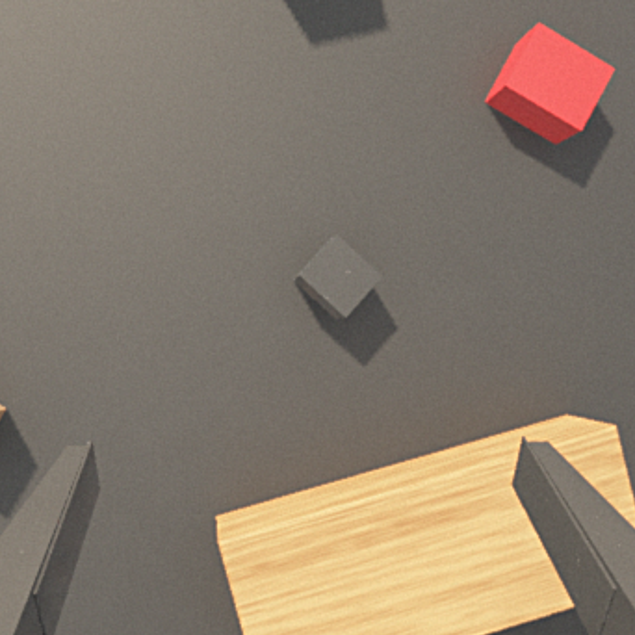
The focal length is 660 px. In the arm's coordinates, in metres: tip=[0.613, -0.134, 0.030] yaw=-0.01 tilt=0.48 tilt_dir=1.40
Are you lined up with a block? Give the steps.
Block: at (336, 277)
Going straight down, the gripper lands at: (261, 408)
Error right in the picture ~ 0.026 m
Error up in the picture ~ 0.051 m
Picture right, in the arm's axes = (cos(yaw), sin(yaw)) = (cos(-0.01), sin(-0.01)) = (1.000, -0.010)
Picture up, in the arm's axes = (-sin(yaw), cos(yaw)) = (0.010, 1.000)
Move = error right * picture right + error up * picture up = 0.026 * (1.000, -0.010) + 0.051 * (0.010, 1.000) = (0.027, 0.051) m
Target = tip + move = (0.613, -0.134) + (0.027, 0.051) = (0.640, -0.083) m
Length of the move = sqrt(0.027**2 + 0.051**2) = 0.058 m
Lined up (within 0.02 m)? 0.058 >= 0.02, so no
